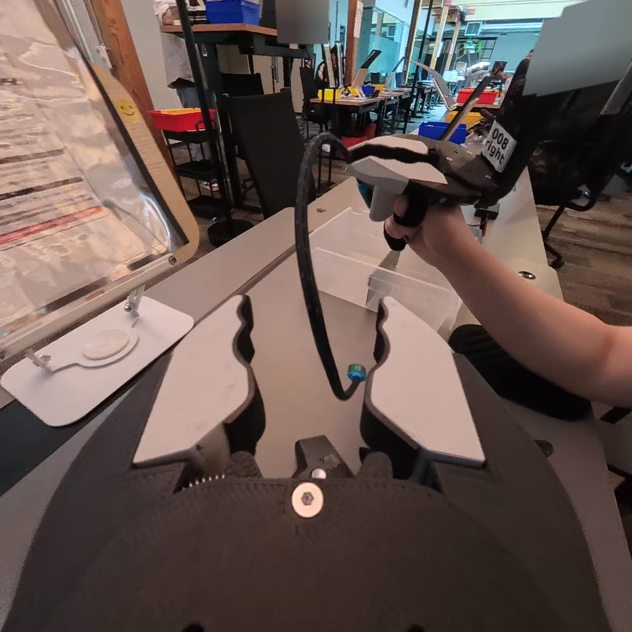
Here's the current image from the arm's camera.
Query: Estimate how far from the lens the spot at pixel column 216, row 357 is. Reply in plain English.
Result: Close to 3.5 inches.
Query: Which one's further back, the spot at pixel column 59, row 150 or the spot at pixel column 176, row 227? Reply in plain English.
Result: The spot at pixel column 176, row 227 lies farther out.
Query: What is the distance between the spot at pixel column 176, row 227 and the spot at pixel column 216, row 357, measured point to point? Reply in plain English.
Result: It's about 14.3 inches.
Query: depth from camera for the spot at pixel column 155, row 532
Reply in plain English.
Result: Around 1.8 inches.
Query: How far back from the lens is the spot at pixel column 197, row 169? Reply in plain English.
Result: Approximately 86.4 inches.
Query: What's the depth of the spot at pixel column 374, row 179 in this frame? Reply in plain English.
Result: The depth is 9.1 inches.
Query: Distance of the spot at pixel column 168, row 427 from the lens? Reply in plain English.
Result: Roughly 2.6 inches.
